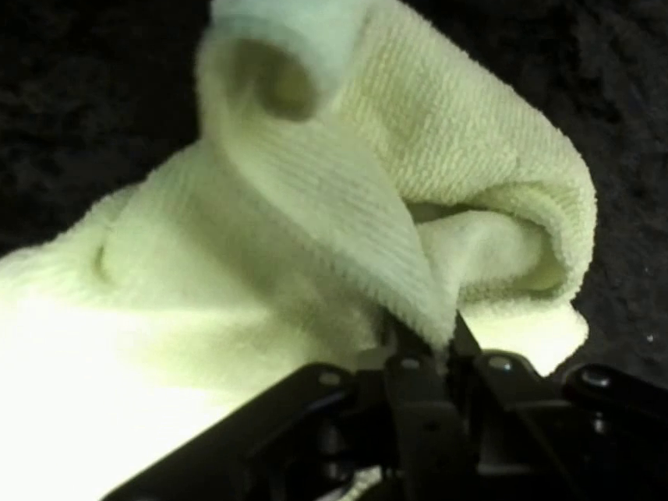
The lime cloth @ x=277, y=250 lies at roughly 14.7 centimeters from the camera.
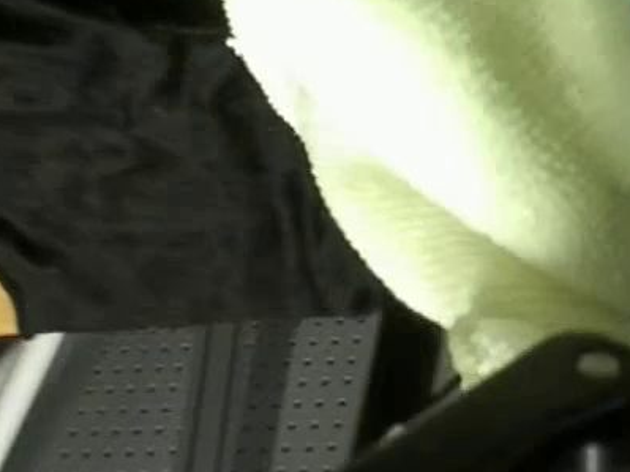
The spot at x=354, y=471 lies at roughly 10.7 centimeters from the camera.
